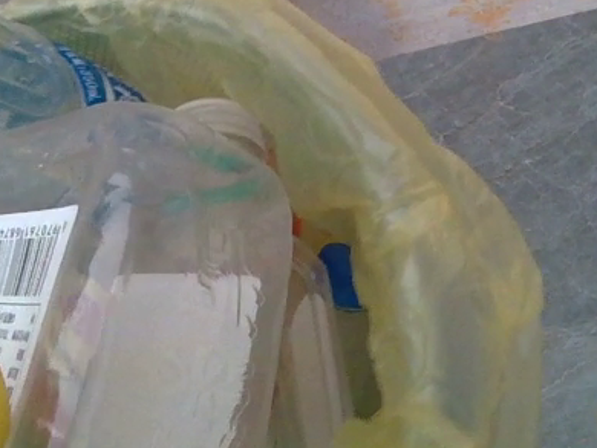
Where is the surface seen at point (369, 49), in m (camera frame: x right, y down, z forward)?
(0.059, -0.145, 0.484)

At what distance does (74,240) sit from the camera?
0.120m

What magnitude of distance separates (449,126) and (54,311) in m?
0.389

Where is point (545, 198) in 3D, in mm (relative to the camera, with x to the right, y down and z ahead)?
(173, -18, 416)

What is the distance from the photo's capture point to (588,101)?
43.1cm

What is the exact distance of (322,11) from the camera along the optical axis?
44.1 cm

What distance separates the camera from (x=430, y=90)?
1.550 feet

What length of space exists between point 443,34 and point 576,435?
0.993ft

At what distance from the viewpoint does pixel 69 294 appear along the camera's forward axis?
11.6 cm

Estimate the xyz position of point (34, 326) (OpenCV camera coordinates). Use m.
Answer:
(-0.051, 0.019, 0.117)

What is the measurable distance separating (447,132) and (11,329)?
1.273 feet

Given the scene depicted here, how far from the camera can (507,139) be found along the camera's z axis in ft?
1.439

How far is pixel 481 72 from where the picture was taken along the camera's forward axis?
1.525ft

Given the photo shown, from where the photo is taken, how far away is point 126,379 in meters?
0.112

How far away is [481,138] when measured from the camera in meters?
0.445
